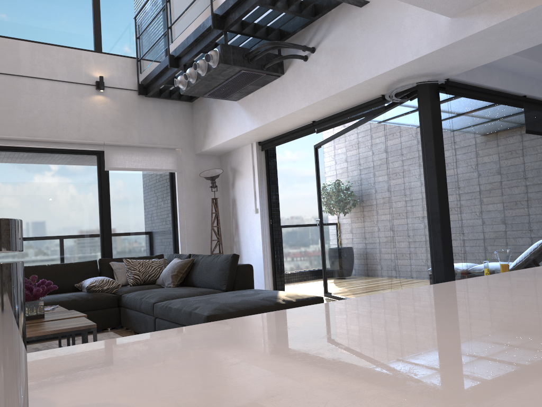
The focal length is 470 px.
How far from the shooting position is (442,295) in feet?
2.48

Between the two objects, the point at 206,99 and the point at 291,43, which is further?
the point at 206,99

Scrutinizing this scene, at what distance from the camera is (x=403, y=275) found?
4.47 metres

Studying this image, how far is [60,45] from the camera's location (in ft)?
19.0

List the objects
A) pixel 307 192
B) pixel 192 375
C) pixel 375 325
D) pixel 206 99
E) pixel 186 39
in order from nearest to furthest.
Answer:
pixel 192 375, pixel 375 325, pixel 186 39, pixel 206 99, pixel 307 192

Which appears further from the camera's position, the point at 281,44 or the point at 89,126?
the point at 89,126

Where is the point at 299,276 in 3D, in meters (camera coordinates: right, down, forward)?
(0.54, 1.22, 8.71)

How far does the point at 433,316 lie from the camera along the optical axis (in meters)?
0.59

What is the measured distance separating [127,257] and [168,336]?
5.23m

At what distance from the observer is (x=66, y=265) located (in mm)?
5148

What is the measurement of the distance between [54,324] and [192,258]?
2.03 metres

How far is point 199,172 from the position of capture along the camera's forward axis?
664 centimetres

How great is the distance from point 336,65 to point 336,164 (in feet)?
5.87

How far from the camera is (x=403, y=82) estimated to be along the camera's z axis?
3.96 meters

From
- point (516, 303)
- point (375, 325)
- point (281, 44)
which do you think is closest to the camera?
point (375, 325)

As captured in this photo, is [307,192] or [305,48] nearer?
[305,48]

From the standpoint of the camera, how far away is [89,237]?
5.82 m

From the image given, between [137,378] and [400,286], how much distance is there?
4396 mm

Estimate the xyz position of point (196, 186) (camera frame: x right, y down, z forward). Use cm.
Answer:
(-105, -34, 660)

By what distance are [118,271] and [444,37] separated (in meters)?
4.01

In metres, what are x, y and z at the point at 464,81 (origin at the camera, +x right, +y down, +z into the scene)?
(1.67, -1.11, 4.04)

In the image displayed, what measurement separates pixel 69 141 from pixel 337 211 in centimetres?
337

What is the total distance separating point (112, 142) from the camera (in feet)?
19.6
